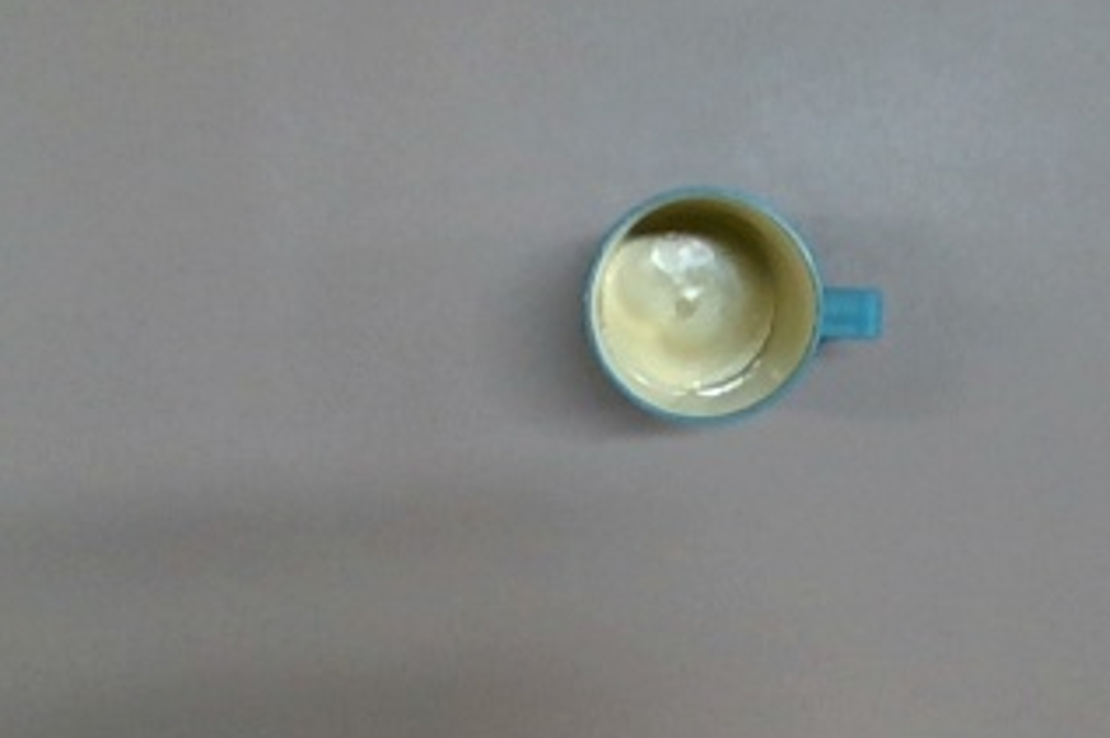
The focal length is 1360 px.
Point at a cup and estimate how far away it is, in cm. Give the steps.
Pixel: (712, 306)
Opposite edges: (602, 367), (802, 244)
Size in the image = √((802 - 602)² + (367 - 244)²) = 235 px
Actual size ≈ 9.2 cm
Distance = focal length × actual size / size in the image = 1360 × 9.2 / 235 = 53.2 cm
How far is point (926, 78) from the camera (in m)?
0.552
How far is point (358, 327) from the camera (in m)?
0.560
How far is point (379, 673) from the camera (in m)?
0.579
